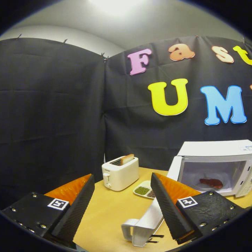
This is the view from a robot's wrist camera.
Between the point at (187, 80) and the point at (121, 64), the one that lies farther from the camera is the point at (121, 64).
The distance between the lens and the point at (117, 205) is 14 inches.
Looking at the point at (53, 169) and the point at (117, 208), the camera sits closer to the point at (117, 208).
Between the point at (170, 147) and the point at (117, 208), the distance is 23 inches.
